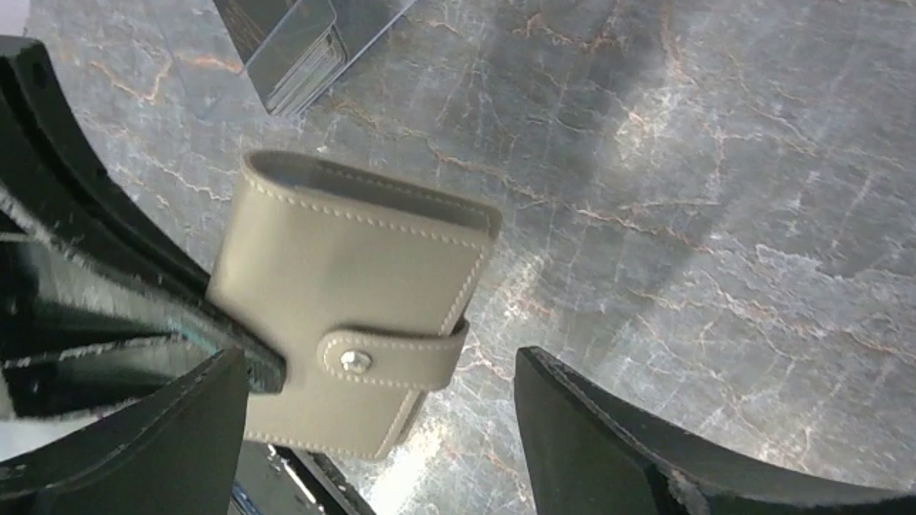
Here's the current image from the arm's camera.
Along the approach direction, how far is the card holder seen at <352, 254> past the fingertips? 1.4 in
